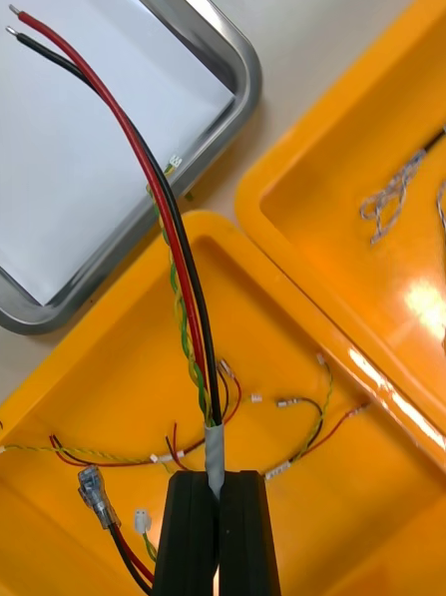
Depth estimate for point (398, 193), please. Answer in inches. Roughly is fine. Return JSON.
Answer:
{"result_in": 12}
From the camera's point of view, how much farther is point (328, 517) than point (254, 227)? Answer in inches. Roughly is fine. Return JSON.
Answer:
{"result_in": 4}
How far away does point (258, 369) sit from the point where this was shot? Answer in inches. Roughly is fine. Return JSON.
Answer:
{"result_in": 12}
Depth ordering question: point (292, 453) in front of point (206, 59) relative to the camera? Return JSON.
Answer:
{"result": false}
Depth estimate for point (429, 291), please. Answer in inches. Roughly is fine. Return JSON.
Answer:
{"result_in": 12}
